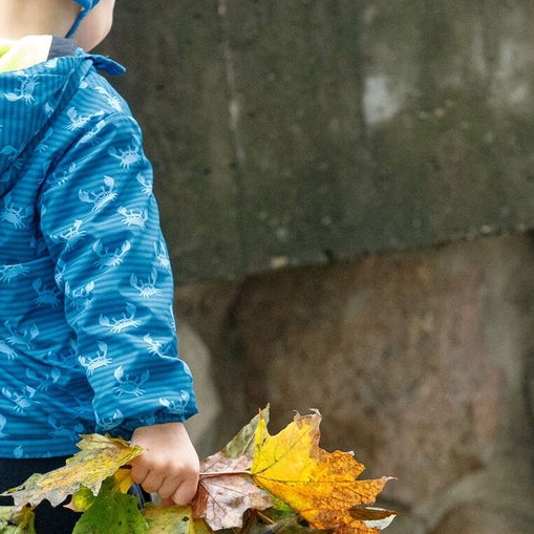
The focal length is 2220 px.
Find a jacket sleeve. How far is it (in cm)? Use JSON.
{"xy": [115, 278], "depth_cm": 197.7}
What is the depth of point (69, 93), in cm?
201.0
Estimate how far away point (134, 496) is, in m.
2.053
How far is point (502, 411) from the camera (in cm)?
302.0
